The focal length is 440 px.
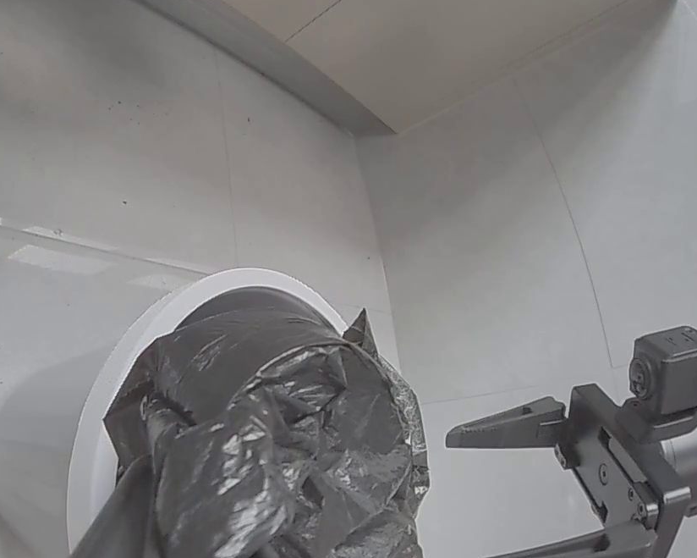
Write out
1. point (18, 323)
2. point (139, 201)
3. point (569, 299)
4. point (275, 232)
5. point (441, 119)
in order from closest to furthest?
point (18, 323)
point (139, 201)
point (275, 232)
point (569, 299)
point (441, 119)

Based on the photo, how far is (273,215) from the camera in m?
0.712

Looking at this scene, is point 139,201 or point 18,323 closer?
point 18,323

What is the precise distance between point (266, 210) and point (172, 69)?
10.75 inches

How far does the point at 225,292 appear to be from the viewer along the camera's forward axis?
22.7 centimetres

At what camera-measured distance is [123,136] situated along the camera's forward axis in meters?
0.477

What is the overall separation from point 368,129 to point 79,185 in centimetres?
80.2

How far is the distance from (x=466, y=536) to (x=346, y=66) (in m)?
0.899

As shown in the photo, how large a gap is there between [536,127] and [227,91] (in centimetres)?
60.9

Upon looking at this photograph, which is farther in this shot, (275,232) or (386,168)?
(386,168)

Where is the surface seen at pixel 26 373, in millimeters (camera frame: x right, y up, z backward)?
(-273, -93, -312)

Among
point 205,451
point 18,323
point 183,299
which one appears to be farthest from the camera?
point 18,323

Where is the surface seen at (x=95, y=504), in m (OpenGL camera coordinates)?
(-0.087, -0.089, -0.137)

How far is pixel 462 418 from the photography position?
0.877 m

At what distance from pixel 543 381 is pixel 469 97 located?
0.583 metres

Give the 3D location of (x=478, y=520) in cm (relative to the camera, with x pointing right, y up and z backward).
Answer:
(26.8, -44.1, -81.2)

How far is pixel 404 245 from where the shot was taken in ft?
3.278

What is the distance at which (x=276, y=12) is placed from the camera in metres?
0.626

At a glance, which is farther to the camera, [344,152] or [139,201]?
[344,152]

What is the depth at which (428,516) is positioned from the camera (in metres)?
0.858

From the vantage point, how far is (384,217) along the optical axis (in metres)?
1.032

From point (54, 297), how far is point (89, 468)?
0.945 feet

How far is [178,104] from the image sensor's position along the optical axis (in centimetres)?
58.5
